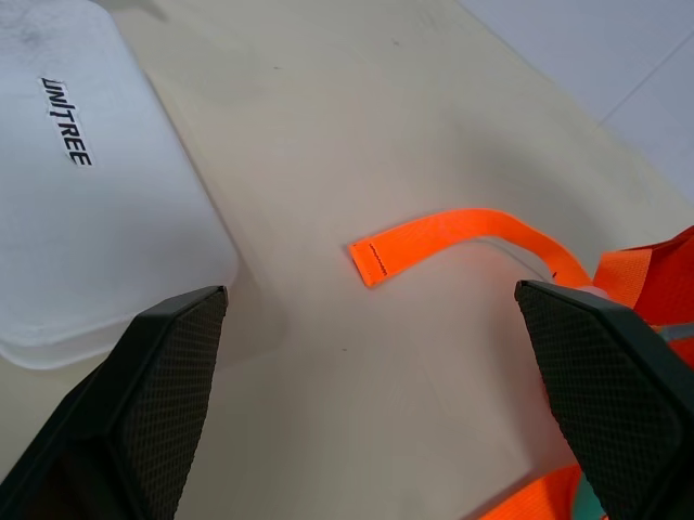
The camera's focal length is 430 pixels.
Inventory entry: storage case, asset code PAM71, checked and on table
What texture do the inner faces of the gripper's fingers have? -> They have a fine grid-like texture.
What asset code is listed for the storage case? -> PAM71
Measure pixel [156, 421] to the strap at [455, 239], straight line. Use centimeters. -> roughly 20.5 cm
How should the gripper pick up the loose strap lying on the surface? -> Pinch it near its free end and lift gently.
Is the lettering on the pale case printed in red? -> No, the lettering on the pale case is black.
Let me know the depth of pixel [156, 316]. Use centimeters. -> roughly 7.3 cm
